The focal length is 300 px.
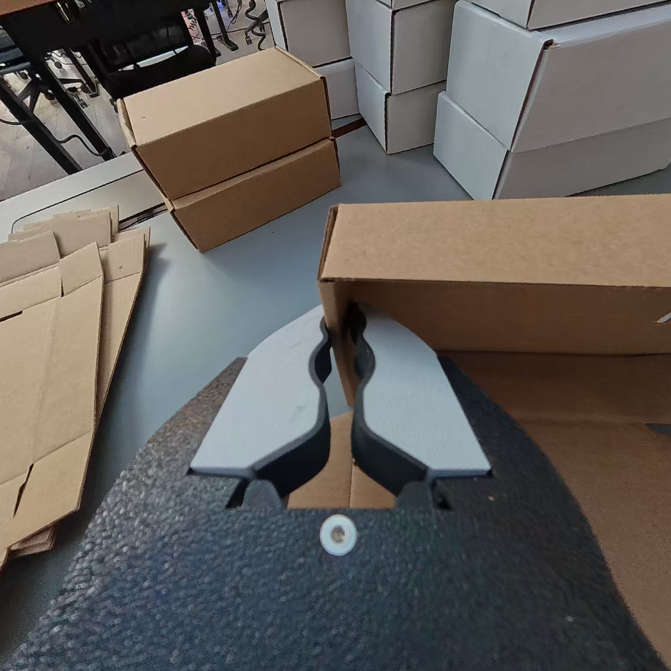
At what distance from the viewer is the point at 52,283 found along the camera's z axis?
259 millimetres

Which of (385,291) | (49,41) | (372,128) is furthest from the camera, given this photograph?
(49,41)

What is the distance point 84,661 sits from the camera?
0.039m

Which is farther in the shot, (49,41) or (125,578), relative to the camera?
(49,41)

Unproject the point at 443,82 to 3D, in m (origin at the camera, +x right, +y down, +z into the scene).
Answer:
(0.097, -0.227, 0.260)

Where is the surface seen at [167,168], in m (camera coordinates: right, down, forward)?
(-0.126, -0.127, 0.224)

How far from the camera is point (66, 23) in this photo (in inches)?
38.86

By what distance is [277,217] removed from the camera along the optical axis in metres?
0.280

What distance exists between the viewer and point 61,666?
0.038 metres

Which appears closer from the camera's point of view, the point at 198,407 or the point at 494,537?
the point at 494,537

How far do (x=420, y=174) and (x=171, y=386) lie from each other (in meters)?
0.283

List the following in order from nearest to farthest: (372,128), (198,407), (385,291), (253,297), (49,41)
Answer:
1. (198,407)
2. (385,291)
3. (253,297)
4. (372,128)
5. (49,41)

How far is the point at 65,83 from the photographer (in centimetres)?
279.4

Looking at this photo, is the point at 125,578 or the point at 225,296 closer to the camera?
the point at 125,578

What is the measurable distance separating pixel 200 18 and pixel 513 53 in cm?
205.3

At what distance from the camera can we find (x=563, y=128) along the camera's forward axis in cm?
17.7

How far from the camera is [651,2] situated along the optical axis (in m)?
0.145

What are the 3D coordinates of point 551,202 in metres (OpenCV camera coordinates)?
(0.072, -0.044, 0.097)

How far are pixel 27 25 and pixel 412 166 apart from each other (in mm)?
1498

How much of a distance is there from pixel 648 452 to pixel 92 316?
0.349 meters

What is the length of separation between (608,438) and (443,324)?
0.098 metres

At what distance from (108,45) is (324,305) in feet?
7.527

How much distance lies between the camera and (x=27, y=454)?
17.3 centimetres
